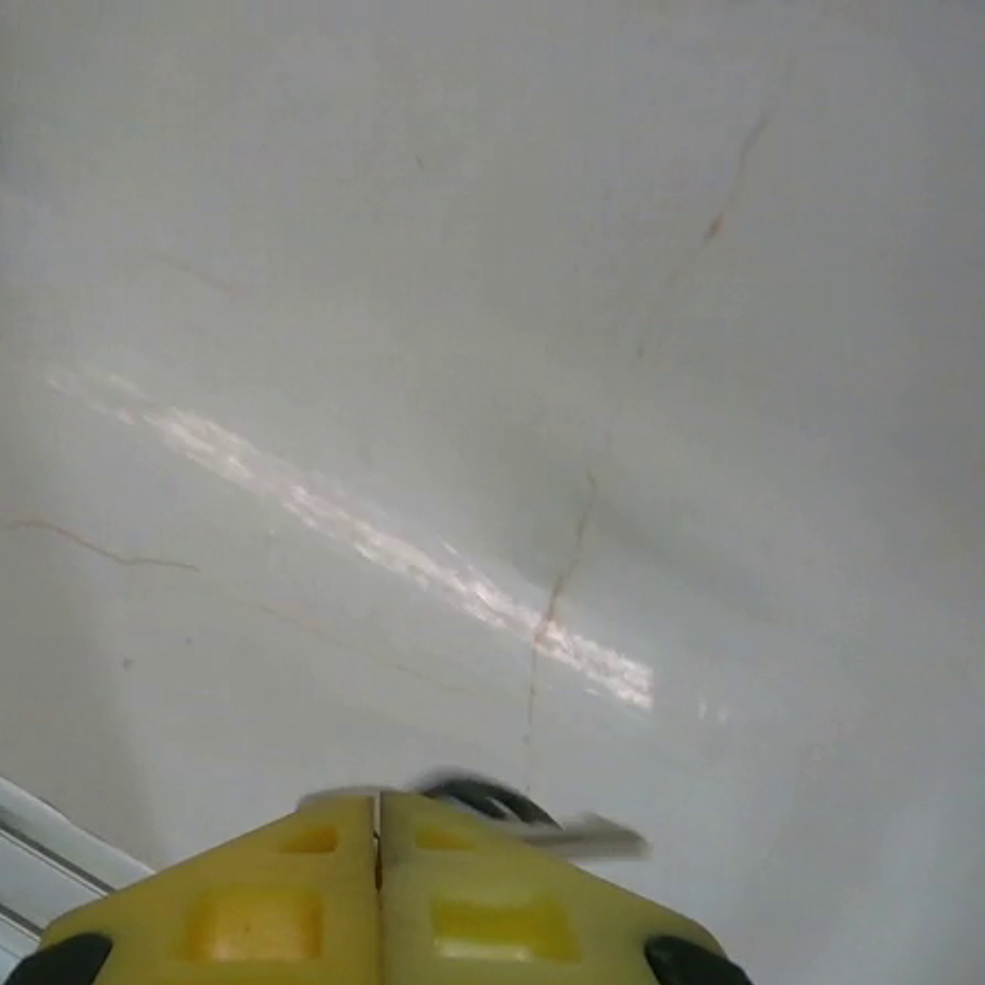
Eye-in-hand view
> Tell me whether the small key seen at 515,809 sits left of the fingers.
no
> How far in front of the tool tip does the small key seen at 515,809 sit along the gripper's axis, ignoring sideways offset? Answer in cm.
7.4 centimetres
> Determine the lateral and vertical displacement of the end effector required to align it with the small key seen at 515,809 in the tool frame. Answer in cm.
right by 3.1 centimetres, down by 6.9 centimetres
